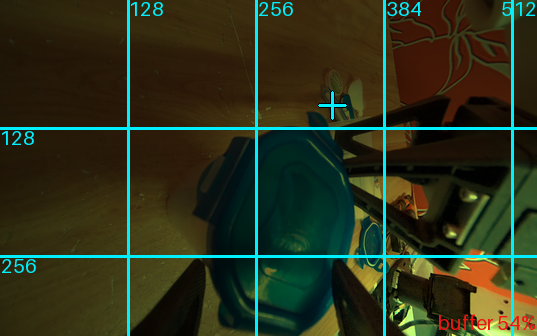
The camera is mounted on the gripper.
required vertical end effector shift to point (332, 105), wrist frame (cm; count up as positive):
2.2
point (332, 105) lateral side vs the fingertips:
right
